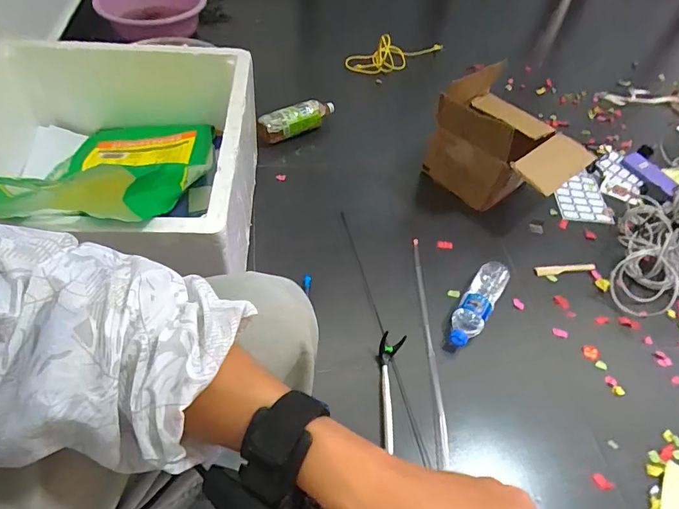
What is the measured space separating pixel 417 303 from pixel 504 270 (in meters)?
0.201

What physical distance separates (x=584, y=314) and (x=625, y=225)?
290 mm

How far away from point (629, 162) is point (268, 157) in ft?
3.252

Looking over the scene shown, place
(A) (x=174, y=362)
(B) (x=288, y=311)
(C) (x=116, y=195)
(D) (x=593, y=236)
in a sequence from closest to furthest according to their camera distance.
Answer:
(A) (x=174, y=362), (B) (x=288, y=311), (C) (x=116, y=195), (D) (x=593, y=236)

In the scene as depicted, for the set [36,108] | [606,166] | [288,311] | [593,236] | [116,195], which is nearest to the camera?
[288,311]

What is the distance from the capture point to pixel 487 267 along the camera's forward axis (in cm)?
94.0

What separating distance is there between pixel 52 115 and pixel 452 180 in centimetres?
95.8

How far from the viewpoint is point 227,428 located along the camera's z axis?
0.243 metres

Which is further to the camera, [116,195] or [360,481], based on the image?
[116,195]

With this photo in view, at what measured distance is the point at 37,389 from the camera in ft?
0.761

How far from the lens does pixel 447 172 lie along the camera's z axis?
108.2 centimetres

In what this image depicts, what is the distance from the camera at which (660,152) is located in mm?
1232

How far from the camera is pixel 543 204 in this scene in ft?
3.643

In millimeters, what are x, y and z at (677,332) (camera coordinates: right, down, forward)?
(685, 159, 910)

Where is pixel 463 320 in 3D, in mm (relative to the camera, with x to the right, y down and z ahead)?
(242, 130, 859)

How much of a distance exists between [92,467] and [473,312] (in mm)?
717

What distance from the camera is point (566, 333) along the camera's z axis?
0.899 metres

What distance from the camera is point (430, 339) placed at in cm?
85.9

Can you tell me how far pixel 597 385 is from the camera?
0.834 m

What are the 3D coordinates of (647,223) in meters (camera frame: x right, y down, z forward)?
(0.720, -0.073, 1.044)

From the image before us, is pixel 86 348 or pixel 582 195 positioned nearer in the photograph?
pixel 86 348

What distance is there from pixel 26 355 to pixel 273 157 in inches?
38.55

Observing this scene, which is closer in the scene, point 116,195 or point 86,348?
point 86,348
